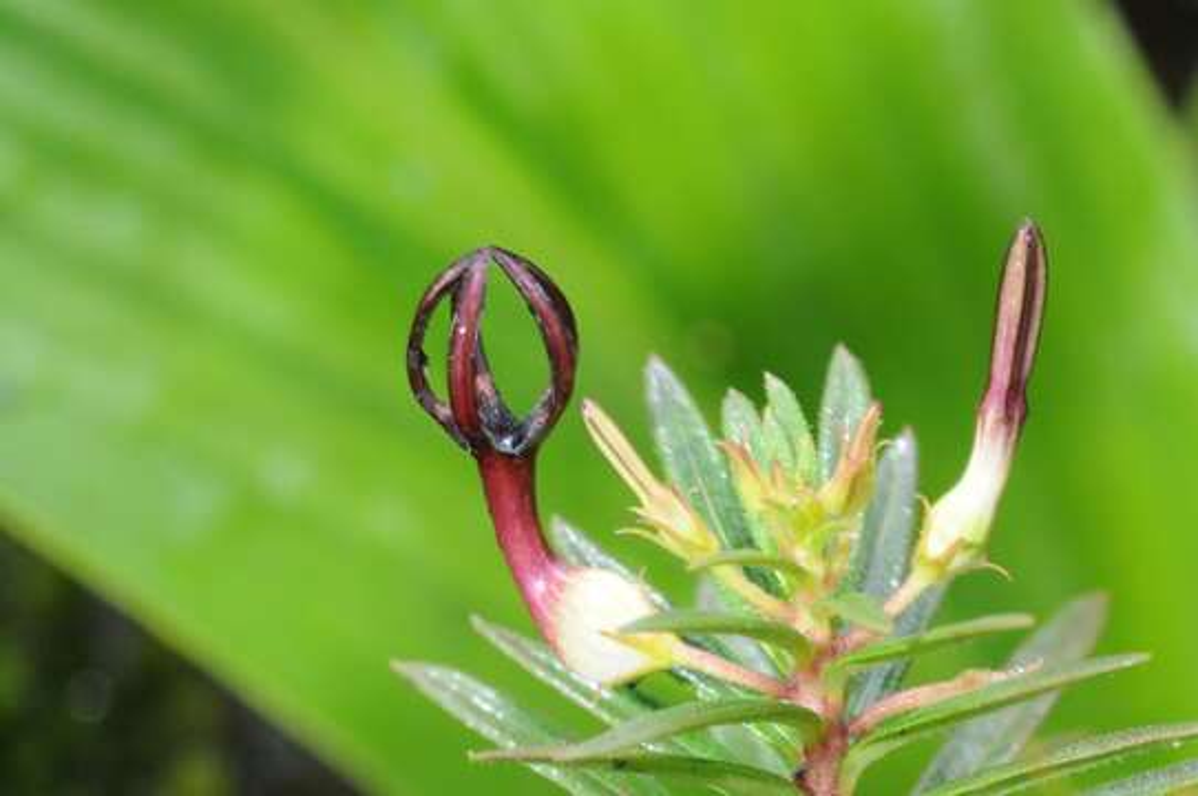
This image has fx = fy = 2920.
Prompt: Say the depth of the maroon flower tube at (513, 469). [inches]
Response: Approx. 6.6in

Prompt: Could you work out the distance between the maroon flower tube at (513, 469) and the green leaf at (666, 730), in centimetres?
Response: Approx. 2.2cm

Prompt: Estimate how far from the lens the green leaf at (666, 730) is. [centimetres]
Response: Approx. 15.4cm

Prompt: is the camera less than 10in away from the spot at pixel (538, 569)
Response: Yep

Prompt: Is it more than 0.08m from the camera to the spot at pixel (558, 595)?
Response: Yep

